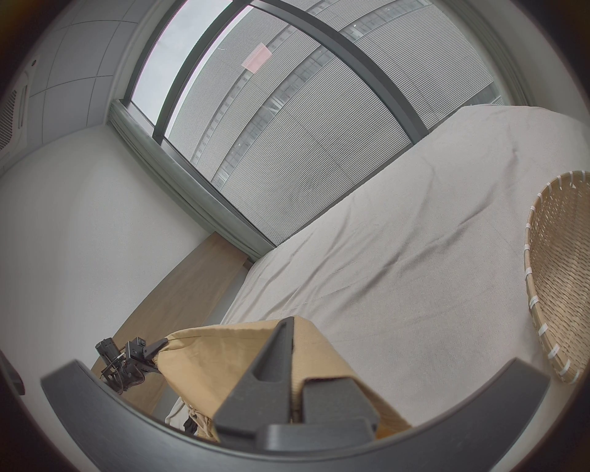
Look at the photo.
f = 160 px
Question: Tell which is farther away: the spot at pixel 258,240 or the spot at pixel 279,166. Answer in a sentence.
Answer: Given the spot at pixel 258,240 and the spot at pixel 279,166, the farther one from the lens is the spot at pixel 258,240.

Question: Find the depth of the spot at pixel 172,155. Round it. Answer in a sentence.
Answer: The range from the camera to the spot at pixel 172,155 is 116 centimeters.

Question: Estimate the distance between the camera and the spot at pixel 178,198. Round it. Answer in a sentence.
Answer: The spot at pixel 178,198 appears at a camera distance of 120 centimeters.

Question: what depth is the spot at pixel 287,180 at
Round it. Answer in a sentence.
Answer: The spot at pixel 287,180 appears at a camera distance of 115 centimeters.

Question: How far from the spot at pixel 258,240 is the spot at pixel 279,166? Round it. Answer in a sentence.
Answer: The spot at pixel 258,240 lies at a distance from the spot at pixel 279,166 of about 63 centimeters.

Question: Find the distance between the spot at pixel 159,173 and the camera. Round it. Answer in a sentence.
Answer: The spot at pixel 159,173 appears at a camera distance of 109 centimeters.

